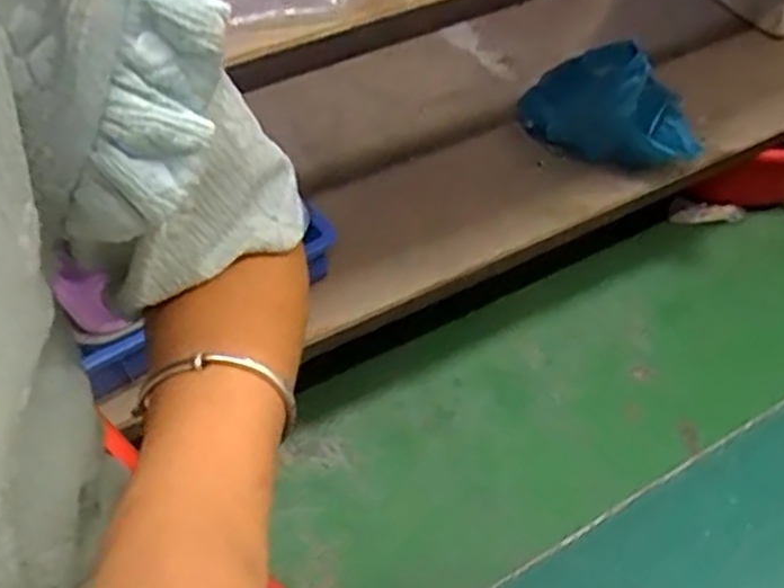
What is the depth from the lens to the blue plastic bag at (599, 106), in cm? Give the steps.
Edge pixels: (517, 105), (681, 106)
Real size across the line of sight ≈ 22.9 cm
Size in pixels = √((681 − 517)² + (106 − 105)²) = 164 px
Focal length ≈ 790 px
Distance from the camera = focal length × real size / size in pixels = 790 × 22.9 / 164 = 110.3 cm
